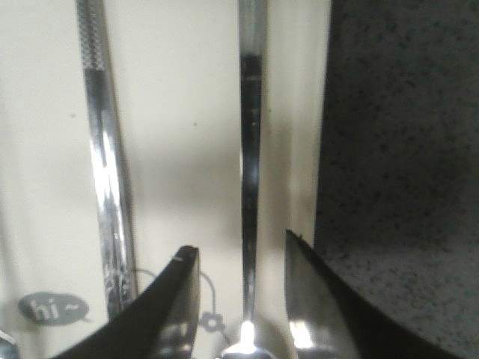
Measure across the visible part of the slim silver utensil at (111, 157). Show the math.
True size ~ 1.2 cm
Endpoints: (92, 159), (122, 156)
Apparent size = sqrt((122 - 92)**2 + (159 - 156)**2) = 30 px
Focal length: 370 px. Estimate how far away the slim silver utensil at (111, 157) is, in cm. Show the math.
Distance = focal length * true size / apparent size = 370 * 1.2 / 30 = 14.8 cm
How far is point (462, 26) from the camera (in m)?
0.130
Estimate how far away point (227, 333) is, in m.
0.167
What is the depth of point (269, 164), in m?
0.145
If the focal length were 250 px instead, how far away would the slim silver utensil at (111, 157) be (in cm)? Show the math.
Distance = focal length * true size / apparent size = 250 * 1.2 / 30 = 10.0 cm
